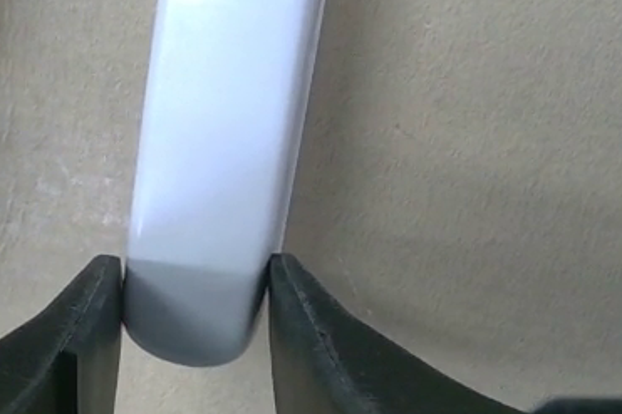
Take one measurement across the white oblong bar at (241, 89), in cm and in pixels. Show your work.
Actual size ~ 2.9 cm
Opposite edges: (148, 74), (305, 100)
Apparent size = sqrt((305 - 148)**2 + (100 - 74)**2) = 159 px
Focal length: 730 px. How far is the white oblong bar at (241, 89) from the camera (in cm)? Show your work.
Distance = focal length * actual size / apparent size = 730 * 2.9 / 159 = 13.3 cm
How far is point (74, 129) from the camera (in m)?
0.181
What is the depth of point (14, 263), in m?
0.195
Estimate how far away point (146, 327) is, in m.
0.143
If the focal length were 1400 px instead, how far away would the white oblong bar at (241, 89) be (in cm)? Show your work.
Distance = focal length * actual size / apparent size = 1400 * 2.9 / 159 = 25.5 cm
